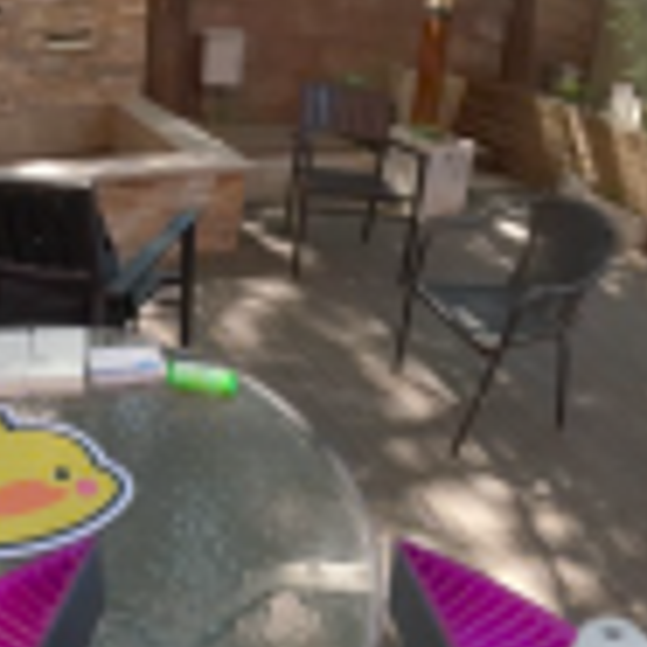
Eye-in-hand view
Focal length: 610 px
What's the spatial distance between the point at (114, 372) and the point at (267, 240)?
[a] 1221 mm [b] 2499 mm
[b] 2499 mm
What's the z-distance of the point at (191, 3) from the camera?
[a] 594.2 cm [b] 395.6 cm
[b] 395.6 cm
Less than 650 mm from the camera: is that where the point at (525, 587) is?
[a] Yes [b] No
[b] No
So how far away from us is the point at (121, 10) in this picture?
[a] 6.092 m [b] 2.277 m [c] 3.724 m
[c] 3.724 m
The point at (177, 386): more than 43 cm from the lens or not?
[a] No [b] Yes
[b] Yes
